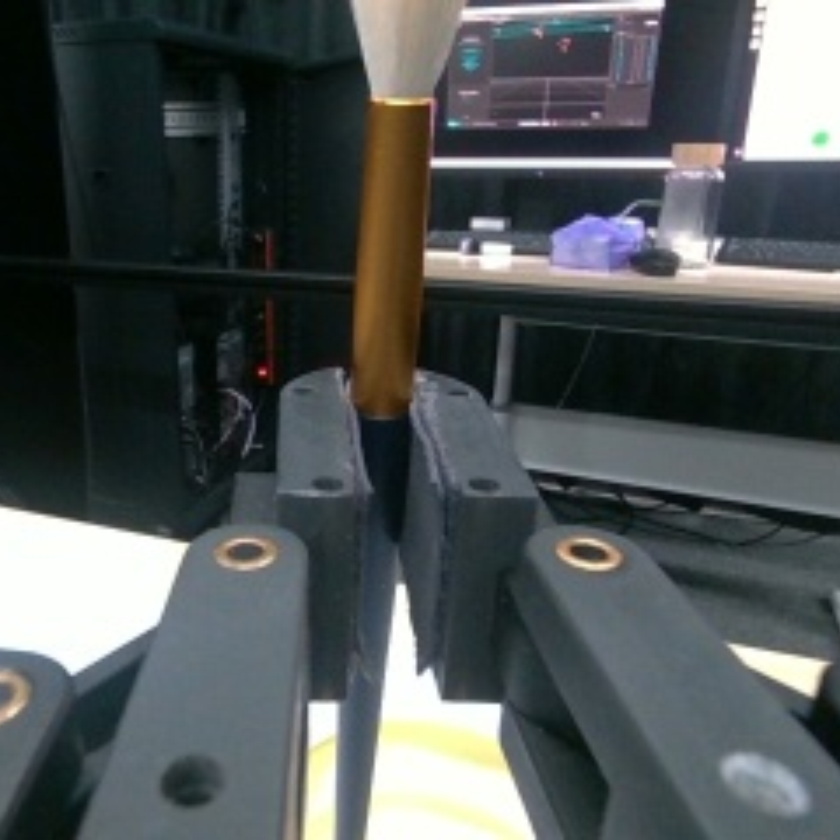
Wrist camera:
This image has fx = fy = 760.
### how big is the gold ferrule lengthwise
Reply in plain English.
The overall length of the gold ferrule works out to 1.6 inches.

